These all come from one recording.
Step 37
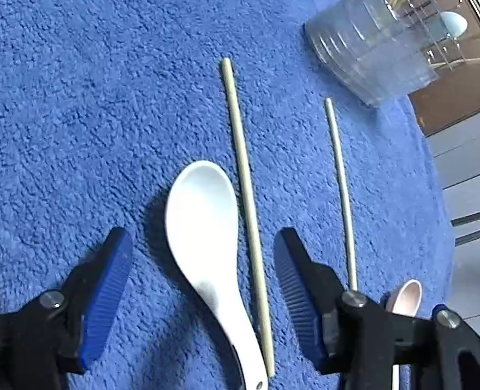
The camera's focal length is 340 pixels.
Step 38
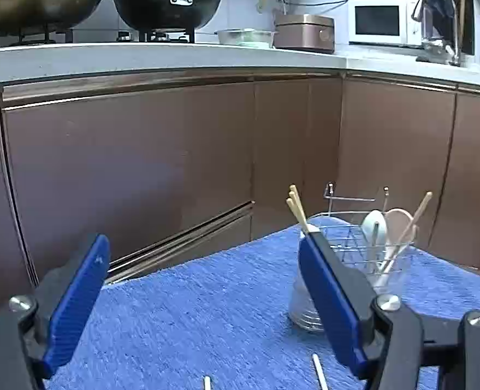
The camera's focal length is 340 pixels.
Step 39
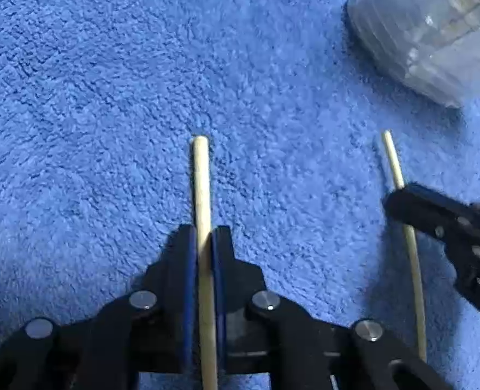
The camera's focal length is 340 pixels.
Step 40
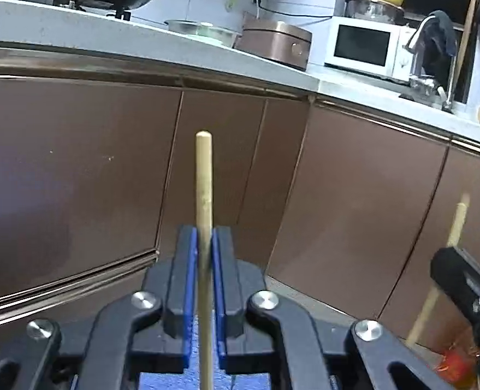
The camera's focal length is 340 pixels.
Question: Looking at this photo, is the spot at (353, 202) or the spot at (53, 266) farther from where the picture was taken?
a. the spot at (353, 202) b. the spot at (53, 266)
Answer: a

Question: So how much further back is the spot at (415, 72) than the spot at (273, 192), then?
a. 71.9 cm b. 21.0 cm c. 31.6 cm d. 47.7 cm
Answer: b

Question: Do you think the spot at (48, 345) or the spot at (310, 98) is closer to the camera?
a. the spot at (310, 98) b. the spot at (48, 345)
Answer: b

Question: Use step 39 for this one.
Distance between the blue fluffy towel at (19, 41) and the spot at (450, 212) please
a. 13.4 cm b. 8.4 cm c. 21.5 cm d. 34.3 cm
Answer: c

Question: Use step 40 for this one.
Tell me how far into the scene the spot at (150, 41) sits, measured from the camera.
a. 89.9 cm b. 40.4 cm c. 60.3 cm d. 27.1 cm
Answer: b

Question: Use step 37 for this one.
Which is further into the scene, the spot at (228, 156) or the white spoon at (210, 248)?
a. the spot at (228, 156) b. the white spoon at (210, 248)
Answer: a

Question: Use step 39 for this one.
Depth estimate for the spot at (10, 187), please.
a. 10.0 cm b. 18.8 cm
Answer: a

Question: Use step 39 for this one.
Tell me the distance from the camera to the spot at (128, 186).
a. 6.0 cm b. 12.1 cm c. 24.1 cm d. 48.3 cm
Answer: b

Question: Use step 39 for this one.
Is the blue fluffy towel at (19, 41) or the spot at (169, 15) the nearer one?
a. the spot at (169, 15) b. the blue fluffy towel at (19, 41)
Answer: b

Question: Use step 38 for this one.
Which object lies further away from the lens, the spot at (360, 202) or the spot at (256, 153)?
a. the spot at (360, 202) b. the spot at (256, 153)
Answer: a

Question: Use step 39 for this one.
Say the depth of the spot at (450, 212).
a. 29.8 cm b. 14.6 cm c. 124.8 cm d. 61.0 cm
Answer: b

